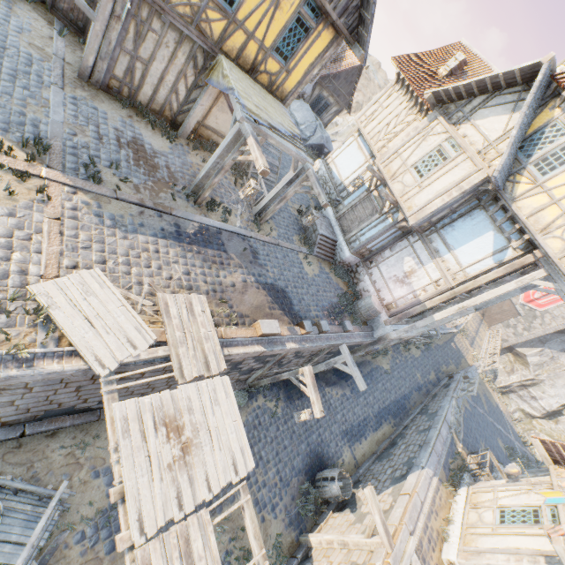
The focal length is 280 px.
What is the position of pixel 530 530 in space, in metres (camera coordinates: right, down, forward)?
(7.65, 7.65, 8.73)

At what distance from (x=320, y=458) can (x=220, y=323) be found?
328 inches

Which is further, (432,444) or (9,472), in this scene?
(432,444)

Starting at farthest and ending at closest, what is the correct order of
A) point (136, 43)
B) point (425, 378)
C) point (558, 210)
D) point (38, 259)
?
point (425, 378)
point (558, 210)
point (136, 43)
point (38, 259)

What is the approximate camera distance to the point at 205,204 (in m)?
9.56

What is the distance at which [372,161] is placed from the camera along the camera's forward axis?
1584cm

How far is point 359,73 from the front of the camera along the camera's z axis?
2147 centimetres

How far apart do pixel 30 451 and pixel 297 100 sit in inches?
942

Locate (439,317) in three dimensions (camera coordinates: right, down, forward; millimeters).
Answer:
(6440, 1433, 11609)

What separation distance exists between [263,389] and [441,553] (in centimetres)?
775

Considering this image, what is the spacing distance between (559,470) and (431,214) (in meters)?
10.4

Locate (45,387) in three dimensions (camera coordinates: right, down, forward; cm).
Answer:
(-450, 199, 537)

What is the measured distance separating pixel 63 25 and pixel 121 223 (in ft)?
25.4

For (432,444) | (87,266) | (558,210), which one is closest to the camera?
(87,266)

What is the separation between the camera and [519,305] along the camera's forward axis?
36812mm

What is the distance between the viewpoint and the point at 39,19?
8.44 m

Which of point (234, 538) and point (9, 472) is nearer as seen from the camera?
point (9, 472)

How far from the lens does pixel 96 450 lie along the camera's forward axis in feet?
23.3

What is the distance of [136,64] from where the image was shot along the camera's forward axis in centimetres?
848

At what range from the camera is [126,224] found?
7.03m

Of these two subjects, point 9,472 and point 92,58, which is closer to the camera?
point 9,472

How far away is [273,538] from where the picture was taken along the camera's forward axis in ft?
29.5

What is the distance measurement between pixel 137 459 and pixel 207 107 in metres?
10.8
